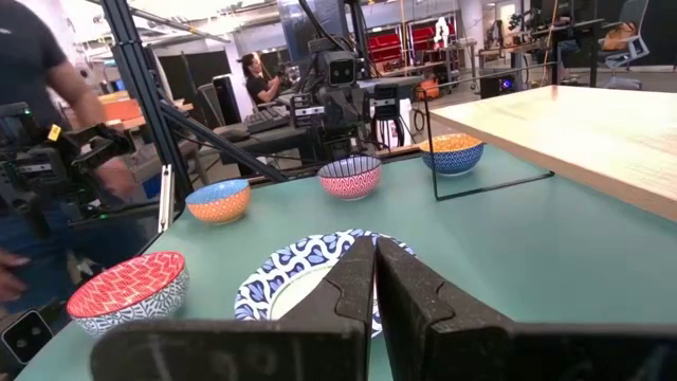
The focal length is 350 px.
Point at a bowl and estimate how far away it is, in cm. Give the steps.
Location: (358, 175)
Edges: (323, 186), (380, 171)
Apparent span = sqrt((380 - 323)^2 + (186 - 171)^2) = 59 px
Physical span: about 10.8 cm
Depth = focal length * physical span / apparent span = 350 * 10.8 / 59 = 64.1 cm
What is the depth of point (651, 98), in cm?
32.6
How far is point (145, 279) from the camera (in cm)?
43.3
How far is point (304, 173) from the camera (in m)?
0.83
